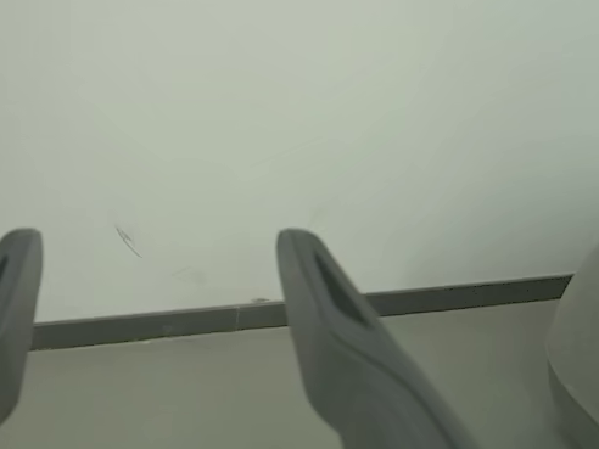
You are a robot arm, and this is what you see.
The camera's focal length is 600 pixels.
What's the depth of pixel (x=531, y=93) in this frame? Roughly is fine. I'd estimate 35 inches.
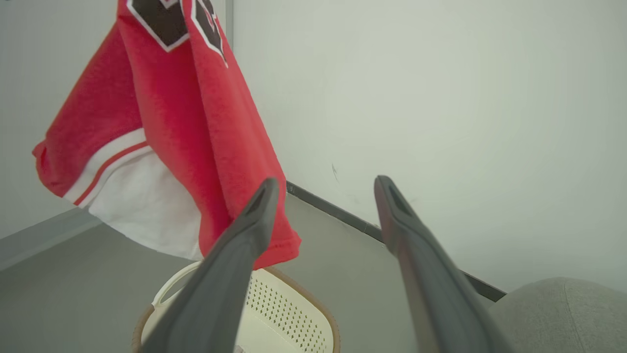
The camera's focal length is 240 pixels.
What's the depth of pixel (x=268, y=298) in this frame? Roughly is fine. I'd estimate 22 inches.
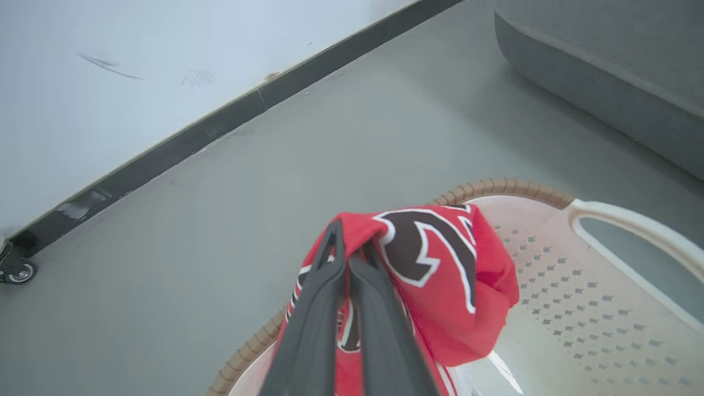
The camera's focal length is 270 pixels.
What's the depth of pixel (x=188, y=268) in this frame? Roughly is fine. I'd estimate 16 inches.
